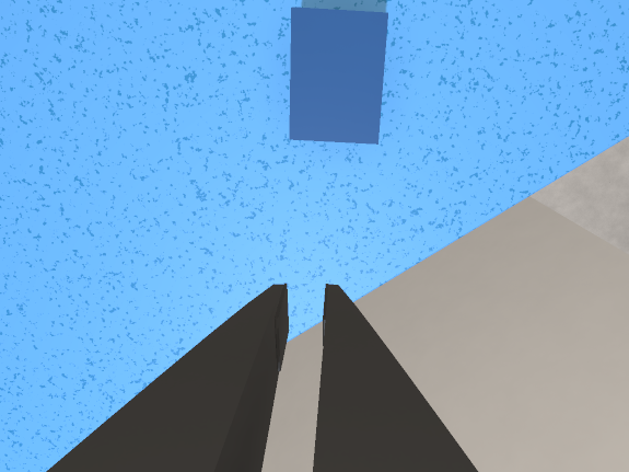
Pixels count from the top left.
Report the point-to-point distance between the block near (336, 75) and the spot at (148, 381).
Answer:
354 mm
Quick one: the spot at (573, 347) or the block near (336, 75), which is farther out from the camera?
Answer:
The spot at (573, 347)
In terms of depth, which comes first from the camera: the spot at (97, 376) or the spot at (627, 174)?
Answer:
The spot at (97, 376)
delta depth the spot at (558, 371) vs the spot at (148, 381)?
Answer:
154 mm
